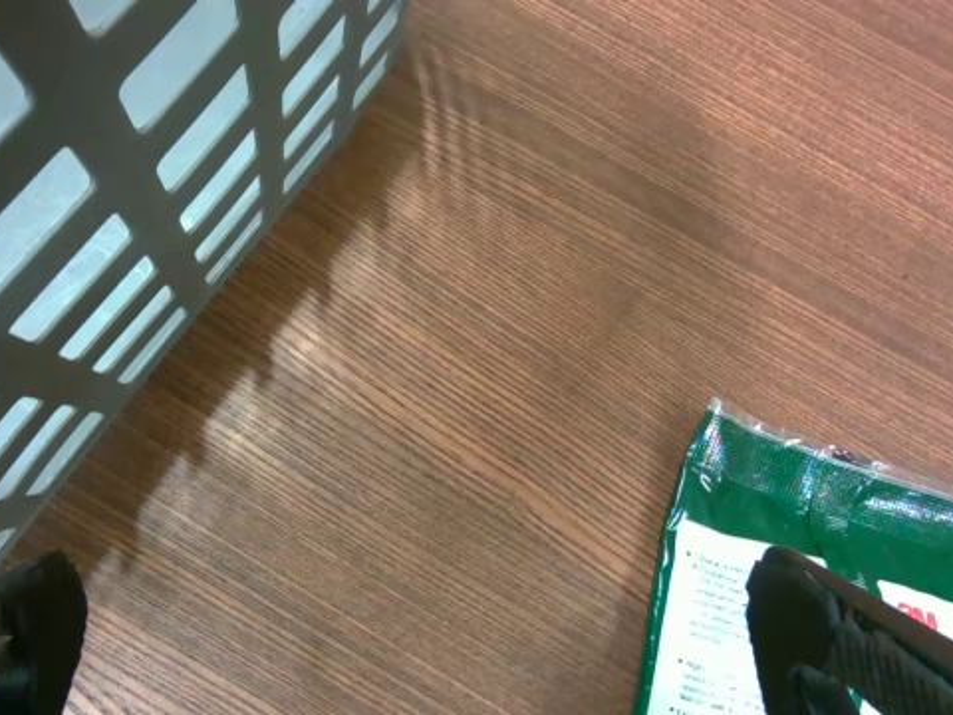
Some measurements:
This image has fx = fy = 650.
<question>The green package, left of the hand or right of it?
Options: left | right</question>
<answer>right</answer>
<question>What forward advance puts the fingertips level with the green package?
Options: 2.4 cm | 4.2 cm | 12.2 cm | 7.1 cm</question>
<answer>12.2 cm</answer>
